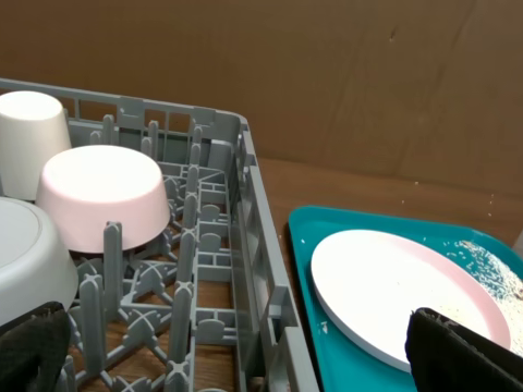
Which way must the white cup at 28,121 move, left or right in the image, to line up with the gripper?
Right
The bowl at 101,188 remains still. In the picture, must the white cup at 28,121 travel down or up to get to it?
Down
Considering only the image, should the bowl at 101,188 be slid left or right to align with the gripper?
Right
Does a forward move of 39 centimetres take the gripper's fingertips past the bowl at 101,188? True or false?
True
